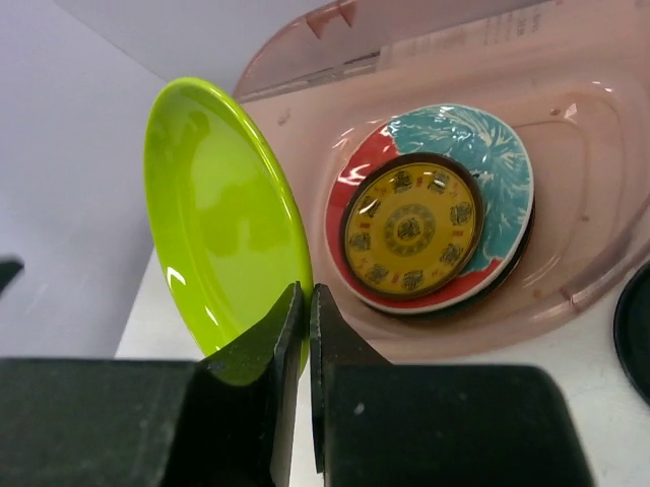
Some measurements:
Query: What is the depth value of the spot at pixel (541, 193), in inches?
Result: 14.6 inches
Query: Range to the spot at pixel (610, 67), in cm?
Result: 36.9 centimetres
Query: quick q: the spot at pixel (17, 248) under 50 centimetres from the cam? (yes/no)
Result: no
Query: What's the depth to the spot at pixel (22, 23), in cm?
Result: 62.2 centimetres
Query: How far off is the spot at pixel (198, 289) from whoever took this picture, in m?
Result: 0.242 metres
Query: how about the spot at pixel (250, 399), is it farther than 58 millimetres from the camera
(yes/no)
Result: no
